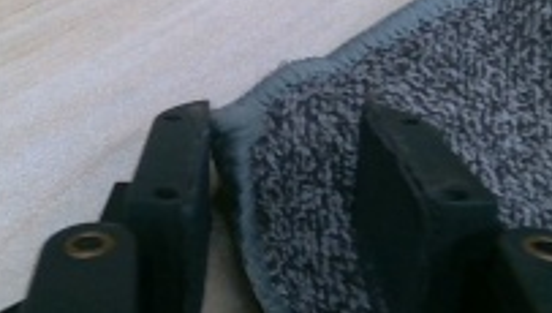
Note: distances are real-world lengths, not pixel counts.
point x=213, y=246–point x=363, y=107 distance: 3.3 cm
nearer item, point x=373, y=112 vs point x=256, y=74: point x=373, y=112
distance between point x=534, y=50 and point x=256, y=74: 5.3 cm
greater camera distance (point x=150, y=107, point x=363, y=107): point x=150, y=107
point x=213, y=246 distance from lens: 9.5 cm
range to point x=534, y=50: 11.2 cm
